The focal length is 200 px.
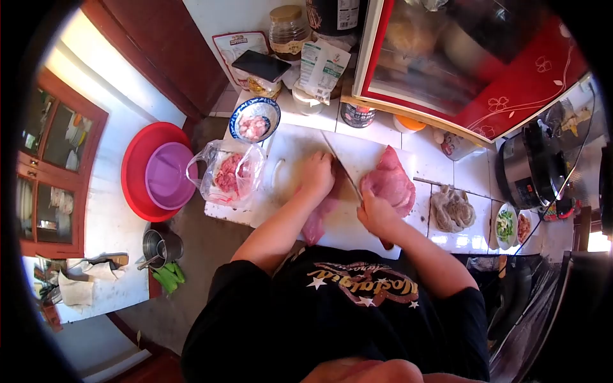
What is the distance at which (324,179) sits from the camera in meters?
0.428

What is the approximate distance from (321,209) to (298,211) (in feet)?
0.323

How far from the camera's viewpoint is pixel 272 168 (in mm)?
509

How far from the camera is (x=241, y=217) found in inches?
19.80

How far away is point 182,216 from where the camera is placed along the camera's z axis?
4.706 feet

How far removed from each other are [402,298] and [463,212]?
0.387m

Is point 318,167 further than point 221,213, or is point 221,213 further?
point 221,213

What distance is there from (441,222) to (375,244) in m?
0.214

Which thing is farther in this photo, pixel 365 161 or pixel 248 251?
pixel 365 161

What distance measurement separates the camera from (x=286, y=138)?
1.712 ft

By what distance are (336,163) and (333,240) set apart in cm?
19.0

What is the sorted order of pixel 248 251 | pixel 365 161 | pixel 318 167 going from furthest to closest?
pixel 365 161
pixel 318 167
pixel 248 251

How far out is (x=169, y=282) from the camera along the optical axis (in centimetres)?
121.7

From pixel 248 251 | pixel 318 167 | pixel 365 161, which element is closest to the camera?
pixel 248 251

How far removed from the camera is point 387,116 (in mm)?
552

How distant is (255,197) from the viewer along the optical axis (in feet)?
1.647

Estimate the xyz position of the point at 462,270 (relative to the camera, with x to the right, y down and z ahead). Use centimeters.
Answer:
(26.5, 14.3, 26.1)

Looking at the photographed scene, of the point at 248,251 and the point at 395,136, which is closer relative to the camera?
the point at 248,251

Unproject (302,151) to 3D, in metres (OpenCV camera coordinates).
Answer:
(-0.038, -0.108, 0.512)

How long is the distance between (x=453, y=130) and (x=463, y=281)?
0.351m

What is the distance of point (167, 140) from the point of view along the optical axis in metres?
1.215

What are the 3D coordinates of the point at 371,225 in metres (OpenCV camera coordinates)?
(0.102, 0.062, 0.352)

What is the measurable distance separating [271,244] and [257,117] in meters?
0.355
